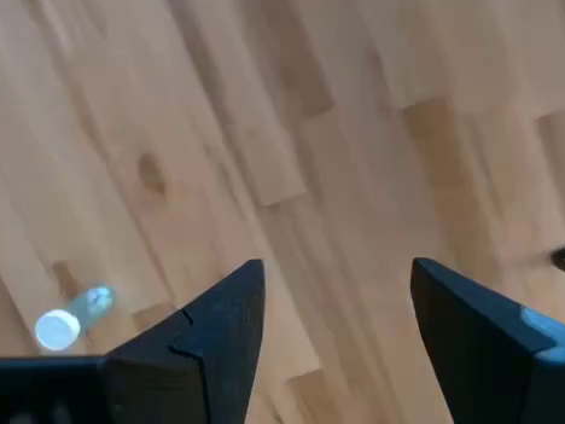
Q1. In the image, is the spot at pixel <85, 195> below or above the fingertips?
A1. Above

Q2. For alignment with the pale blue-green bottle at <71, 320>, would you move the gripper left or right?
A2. left

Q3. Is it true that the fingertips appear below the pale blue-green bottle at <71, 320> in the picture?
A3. Nope

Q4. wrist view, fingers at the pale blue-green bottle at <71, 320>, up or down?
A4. down

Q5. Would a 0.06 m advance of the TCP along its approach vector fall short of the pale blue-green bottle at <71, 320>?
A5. Yep

